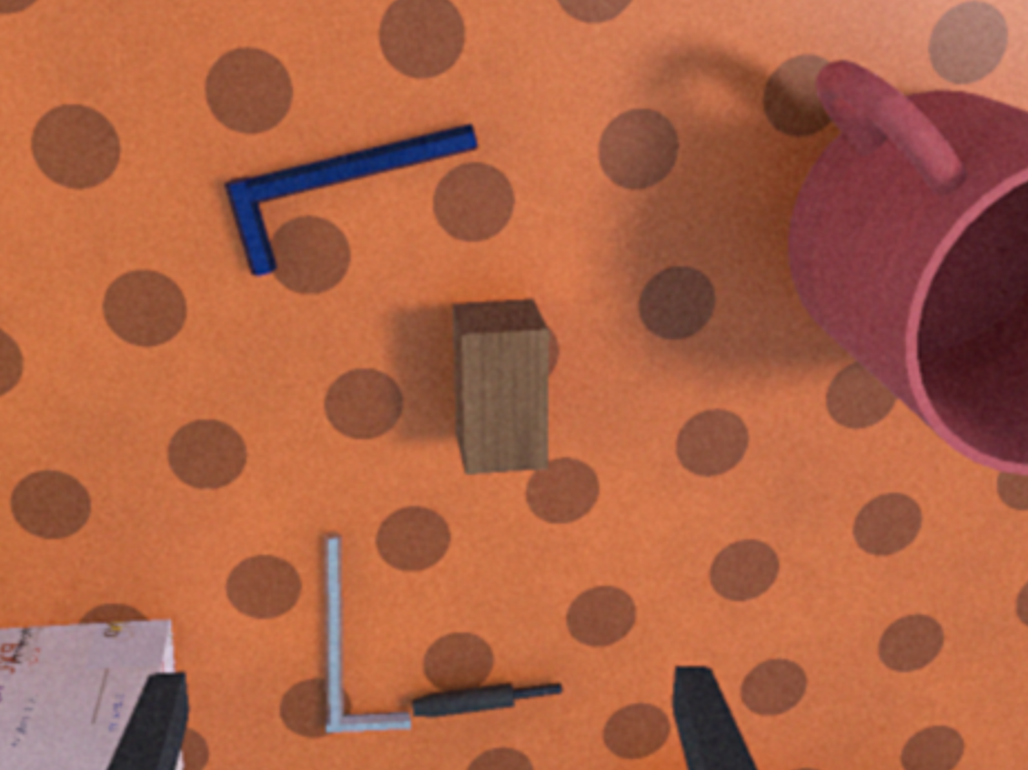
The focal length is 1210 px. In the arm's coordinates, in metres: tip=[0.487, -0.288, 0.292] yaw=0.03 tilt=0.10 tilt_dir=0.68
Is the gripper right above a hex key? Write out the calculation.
Hex key: pixel (329, 174)
Where the gripper would land: (369, 234)
Gap right in the image ~ -0.012 m
Gap up in the image ~ 0.021 m
Image right, in the arm's axes = (cos(yaw), sin(yaw)) = (cos(0.03), sin(0.03)) = (1.000, 0.030)
Image up, in the arm's axes = (-sin(yaw), cos(yaw)) = (-0.030, 1.000)
Move = gap right * image right + gap up * image up = -0.012 * (1.000, 0.030) + 0.021 * (-0.030, 1.000) = (-0.013, 0.021) m
Goal = tip + move = (0.487, -0.288) + (-0.013, 0.021) = (0.474, -0.267) m
Distance to move = sqrt((-0.013)**2 + 0.021**2) = 0.025 m
Lined up (within 0.02 m)? 0.025 >= 0.02, so no
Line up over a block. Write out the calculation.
Block: pixel (500, 387)
Where the gripper would land: (369, 234)
Gap right in the image ~ 0.038 m
Gap up in the image ~ -0.042 m
Image right, in the arm's axes = (cos(yaw), sin(yaw)) = (cos(0.03), sin(0.03)) = (1.000, 0.030)
Image up, in the arm's axes = (-sin(yaw), cos(yaw)) = (-0.030, 1.000)
Move = gap right * image right + gap up * image up = 0.038 * (1.000, 0.030) + (-0.042) * (-0.030, 1.000) = (0.039, -0.041) m
Goal = tip + move = (0.487, -0.288) + (0.039, -0.041) = (0.526, -0.329) m
Distance to move = sqrt(0.039**2 + (-0.041)**2) = 0.057 m
Already lined up (within 0.02 m)? 0.057 >= 0.02, so no
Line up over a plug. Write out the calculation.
Plug: pixel (478, 700)
Where the gripper would land: (369, 234)
Gap right in the image ~ 0.034 m
Gap up in the image ~ -0.172 m
Image right, in the arm's axes = (cos(yaw), sin(yaw)) = (cos(0.03), sin(0.03)) = (1.000, 0.030)
Image up, in the arm's axes = (-sin(yaw), cos(yaw)) = (-0.030, 1.000)
Move = gap right * image right + gap up * image up = 0.034 * (1.000, 0.030) + (-0.172) * (-0.030, 1.000) = (0.039, -0.171) m
Goal = tip + move = (0.487, -0.288) + (0.039, -0.171) = (0.526, -0.459) m
Distance to move = sqrt(0.039**2 + (-0.171)**2) = 0.175 m
Already lined up (within 0.02 m)? 0.175 >= 0.02, so no
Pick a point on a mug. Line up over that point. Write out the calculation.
Mug: pixel (1026, 287)
Where the gripper would land: (369, 234)
Gap right in the image ~ 0.217 m
Gap up in the image ~ -0.025 m
Image right, in the arm's axes = (cos(yaw), sin(yaw)) = (cos(0.03), sin(0.03)) = (1.000, 0.030)
Image up, in the arm's axes = (-sin(yaw), cos(yaw)) = (-0.030, 1.000)
Move = gap right * image right + gap up * image up = 0.217 * (1.000, 0.030) + (-0.025) * (-0.030, 1.000) = (0.218, -0.018) m
Goal = tip + move = (0.487, -0.288) + (0.218, -0.018) = (0.705, -0.306) m
Distance to move = sqrt(0.218**2 + (-0.018)**2) = 0.219 m
Already lined up (within 0.02 m)? 0.219 >= 0.02, so no
